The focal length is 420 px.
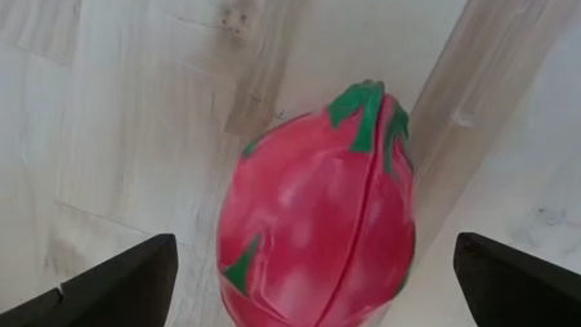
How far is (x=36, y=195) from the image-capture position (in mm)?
136

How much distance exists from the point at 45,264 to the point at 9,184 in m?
0.032

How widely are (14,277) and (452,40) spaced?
0.168 metres

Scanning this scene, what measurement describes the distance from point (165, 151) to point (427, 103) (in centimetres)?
7.8

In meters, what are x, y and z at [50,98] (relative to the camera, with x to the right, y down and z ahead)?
(-0.071, -0.019, 0.123)

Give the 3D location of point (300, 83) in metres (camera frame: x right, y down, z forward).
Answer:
(0.003, -0.022, 0.117)

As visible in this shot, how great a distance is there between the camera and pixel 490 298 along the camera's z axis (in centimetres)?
9.2

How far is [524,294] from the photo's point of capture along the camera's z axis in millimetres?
81

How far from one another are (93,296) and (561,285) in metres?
0.083

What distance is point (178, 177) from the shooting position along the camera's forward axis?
0.131 metres

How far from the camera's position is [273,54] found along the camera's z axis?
0.115 m

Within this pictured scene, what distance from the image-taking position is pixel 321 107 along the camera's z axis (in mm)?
119

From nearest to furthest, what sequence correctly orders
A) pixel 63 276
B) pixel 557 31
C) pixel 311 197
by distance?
pixel 311 197
pixel 557 31
pixel 63 276

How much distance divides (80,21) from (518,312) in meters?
0.128

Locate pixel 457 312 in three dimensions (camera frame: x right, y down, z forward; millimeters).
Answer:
(59, 53, 145)

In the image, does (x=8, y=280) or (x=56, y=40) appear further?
(x=8, y=280)

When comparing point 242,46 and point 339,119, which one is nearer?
point 339,119

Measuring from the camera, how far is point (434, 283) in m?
0.141

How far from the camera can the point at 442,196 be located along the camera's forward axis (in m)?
0.128

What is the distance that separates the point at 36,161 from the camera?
0.131m

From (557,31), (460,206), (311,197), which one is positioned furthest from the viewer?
(460,206)

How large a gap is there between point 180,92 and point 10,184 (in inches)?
2.72
